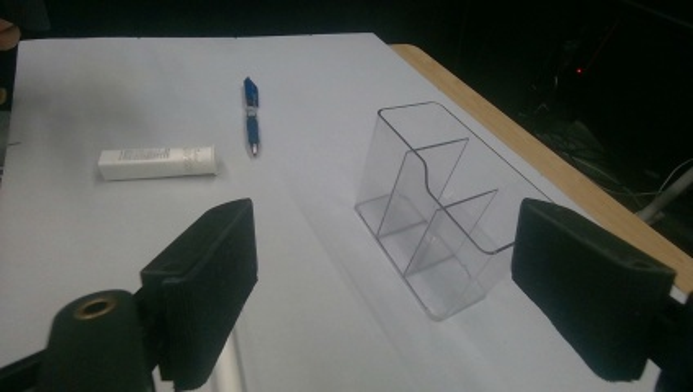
**Question:** Checking: how far is the white tube from my camera right now?
[A] 0.297 m
[B] 0.191 m
[C] 0.123 m
**Answer:** [A]

**Question:** How far would I have to move to get from the white tube located at (159, 162) to the blue pen located at (252, 110) in a straight line?
[A] 0.127 m
[B] 0.080 m
**Answer:** [A]

**Question:** How far back from the lens is the blue pen?
[A] 0.555 m
[B] 0.277 m
[C] 0.195 m
[D] 0.392 m
**Answer:** [D]

**Question:** need width of the white tube
Give it in metres.
**Answer:** 0.024 m

